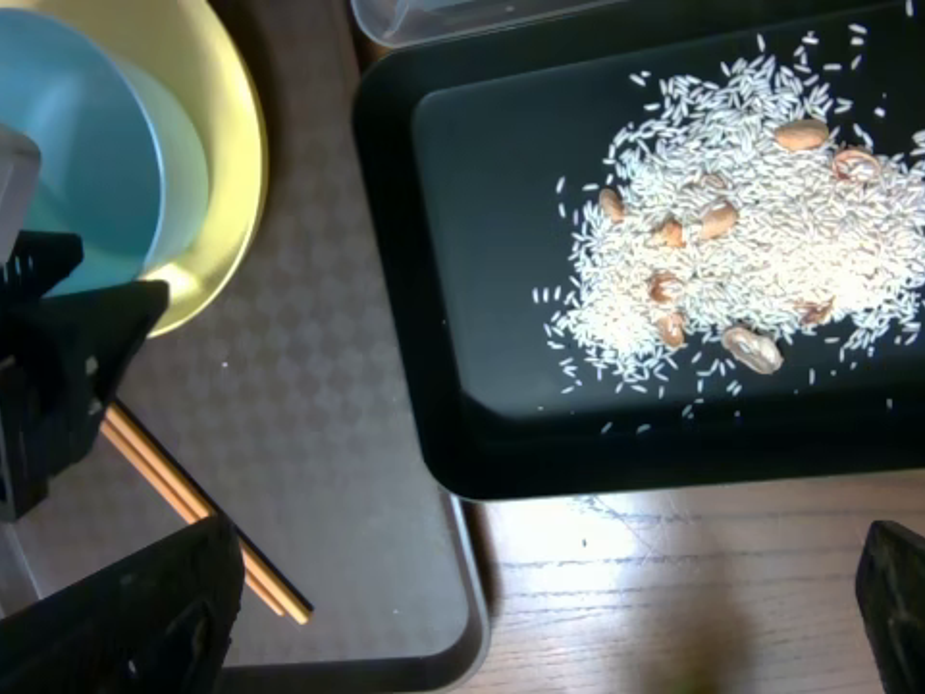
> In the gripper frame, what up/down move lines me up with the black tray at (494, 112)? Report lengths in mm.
For the arm to point straight at the black tray at (494, 112), its up/down shift in the gripper frame is 50 mm up.
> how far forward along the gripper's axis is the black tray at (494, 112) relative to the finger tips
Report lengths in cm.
21.4 cm from the fingertips.
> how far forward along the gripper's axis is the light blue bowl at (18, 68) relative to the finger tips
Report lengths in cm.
21.7 cm from the fingertips.
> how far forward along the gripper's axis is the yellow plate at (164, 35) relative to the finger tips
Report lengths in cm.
23.8 cm from the fingertips.
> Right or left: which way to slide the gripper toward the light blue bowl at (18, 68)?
For the light blue bowl at (18, 68), it's left.
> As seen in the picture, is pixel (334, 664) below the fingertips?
Yes.
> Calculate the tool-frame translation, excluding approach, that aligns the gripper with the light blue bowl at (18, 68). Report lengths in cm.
It's 22.6 cm to the left and 6.8 cm up.
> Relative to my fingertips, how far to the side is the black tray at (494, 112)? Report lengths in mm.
Probably 22 mm to the left.
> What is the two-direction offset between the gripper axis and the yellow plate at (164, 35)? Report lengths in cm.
The alignment correction needed for the yellow plate at (164, 35) in the end effector's frame is 17.1 cm to the left and 8.2 cm up.
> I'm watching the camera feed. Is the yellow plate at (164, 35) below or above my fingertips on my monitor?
The yellow plate at (164, 35) appears above the fingertips in the picture.
